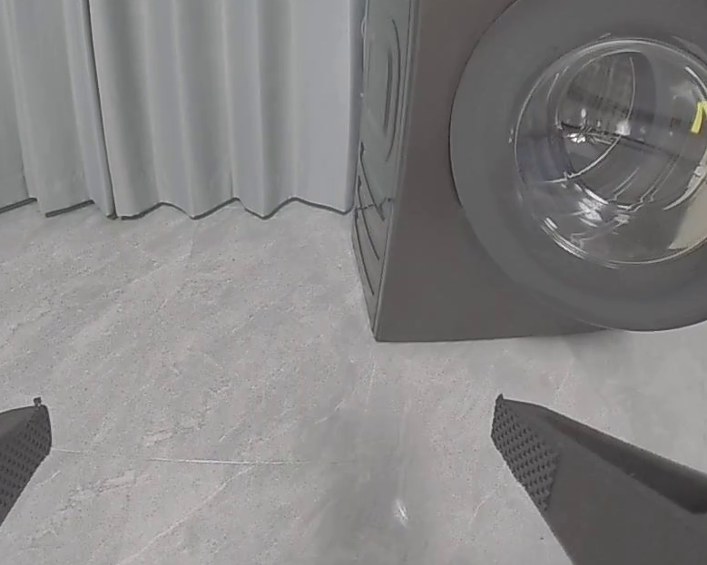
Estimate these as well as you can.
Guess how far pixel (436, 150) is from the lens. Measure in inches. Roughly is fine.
27in.
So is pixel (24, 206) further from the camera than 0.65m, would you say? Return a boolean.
True
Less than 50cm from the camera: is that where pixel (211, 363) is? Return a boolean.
False
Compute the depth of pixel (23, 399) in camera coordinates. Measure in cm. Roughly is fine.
71cm.
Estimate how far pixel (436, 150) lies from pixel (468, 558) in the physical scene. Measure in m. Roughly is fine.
0.58m.
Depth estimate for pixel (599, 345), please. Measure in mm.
975mm.
